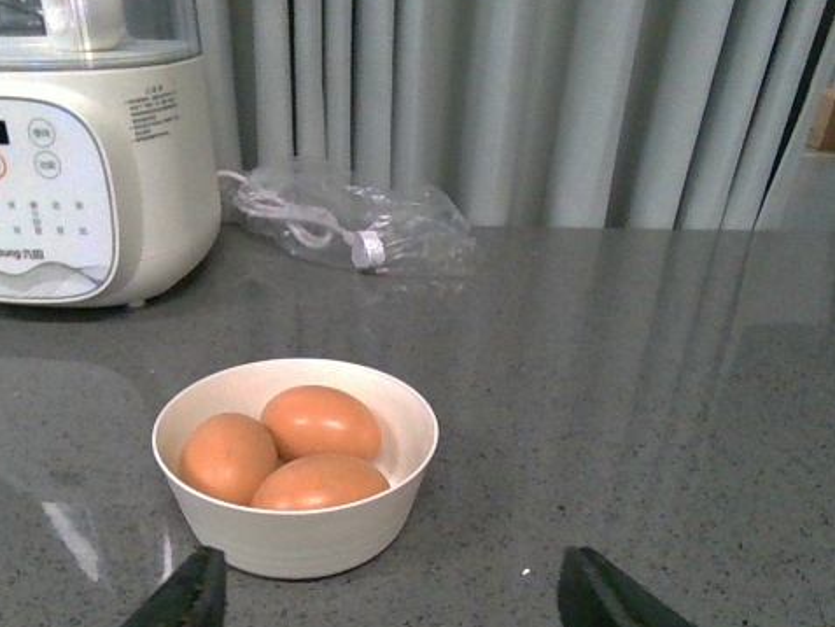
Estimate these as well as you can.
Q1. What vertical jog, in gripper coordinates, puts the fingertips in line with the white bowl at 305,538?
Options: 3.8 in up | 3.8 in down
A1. 3.8 in down

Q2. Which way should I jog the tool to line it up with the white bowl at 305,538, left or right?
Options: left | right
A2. left

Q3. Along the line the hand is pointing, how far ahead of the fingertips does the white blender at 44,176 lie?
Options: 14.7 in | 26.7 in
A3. 14.7 in

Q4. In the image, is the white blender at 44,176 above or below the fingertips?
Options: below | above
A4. above

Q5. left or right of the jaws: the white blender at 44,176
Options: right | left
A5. left

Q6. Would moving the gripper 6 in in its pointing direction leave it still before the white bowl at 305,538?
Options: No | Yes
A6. No

